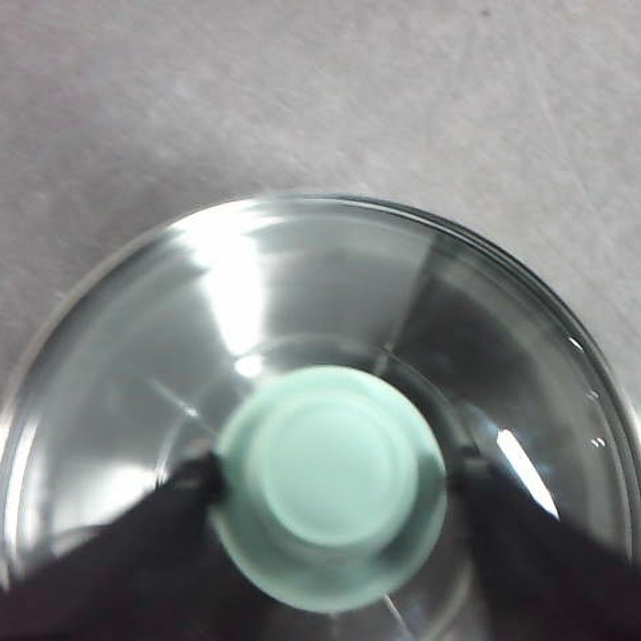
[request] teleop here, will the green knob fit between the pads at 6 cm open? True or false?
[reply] true
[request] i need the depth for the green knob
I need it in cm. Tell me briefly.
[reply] 11.4 cm or so.
